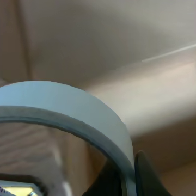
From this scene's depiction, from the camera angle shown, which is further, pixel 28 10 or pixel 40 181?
pixel 40 181

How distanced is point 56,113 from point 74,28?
0.108 m

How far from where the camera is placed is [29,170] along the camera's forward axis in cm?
24.3

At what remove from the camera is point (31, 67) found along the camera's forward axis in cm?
14.8

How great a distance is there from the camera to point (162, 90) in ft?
0.747

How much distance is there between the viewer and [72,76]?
14.2 centimetres

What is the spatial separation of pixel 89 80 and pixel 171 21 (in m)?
0.085

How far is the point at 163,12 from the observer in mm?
143

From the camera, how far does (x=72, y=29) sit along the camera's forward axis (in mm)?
152

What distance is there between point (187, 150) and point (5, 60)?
0.267m

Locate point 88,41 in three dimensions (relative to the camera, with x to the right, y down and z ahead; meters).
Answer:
(-0.007, -0.046, 0.147)

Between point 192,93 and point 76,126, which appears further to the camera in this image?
point 192,93

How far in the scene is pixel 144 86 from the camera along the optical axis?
230 mm

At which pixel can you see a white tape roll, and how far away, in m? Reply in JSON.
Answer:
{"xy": [48, 100], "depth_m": 0.069}

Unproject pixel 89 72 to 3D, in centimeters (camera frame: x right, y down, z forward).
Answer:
(-0.6, -2.0, 14.1)

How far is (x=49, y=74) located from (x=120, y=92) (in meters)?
0.112

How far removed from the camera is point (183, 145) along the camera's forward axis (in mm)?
223

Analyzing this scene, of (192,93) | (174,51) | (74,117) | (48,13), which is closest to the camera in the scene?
(74,117)
